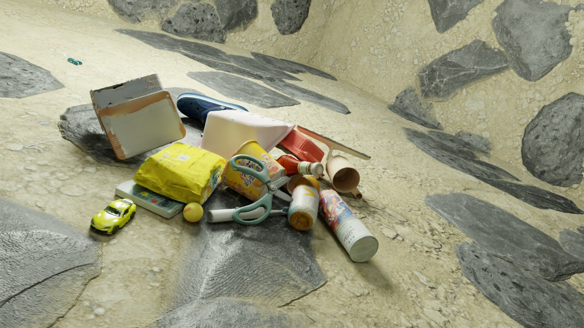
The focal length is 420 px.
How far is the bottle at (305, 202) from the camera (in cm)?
102.9
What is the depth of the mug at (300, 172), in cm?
116.9
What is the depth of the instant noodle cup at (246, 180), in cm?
102.8
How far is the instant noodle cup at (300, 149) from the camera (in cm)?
130.3
